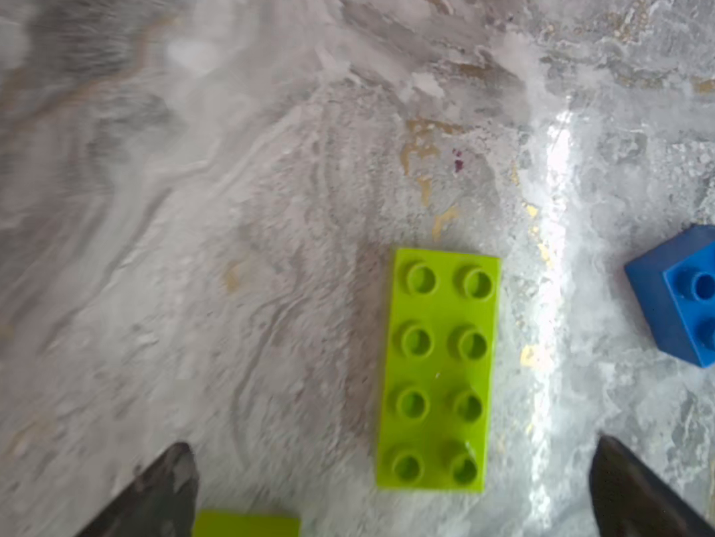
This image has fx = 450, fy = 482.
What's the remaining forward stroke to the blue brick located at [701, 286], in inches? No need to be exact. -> 2 inches more.
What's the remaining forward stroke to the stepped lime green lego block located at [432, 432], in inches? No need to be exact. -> 1 inch more.
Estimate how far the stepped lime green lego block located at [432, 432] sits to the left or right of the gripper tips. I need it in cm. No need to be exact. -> From here, 1 centimetre right.
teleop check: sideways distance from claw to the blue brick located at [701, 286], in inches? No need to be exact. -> Roughly 4 inches right.
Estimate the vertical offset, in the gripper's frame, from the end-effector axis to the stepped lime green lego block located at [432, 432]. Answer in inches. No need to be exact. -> Go 1 inch down.
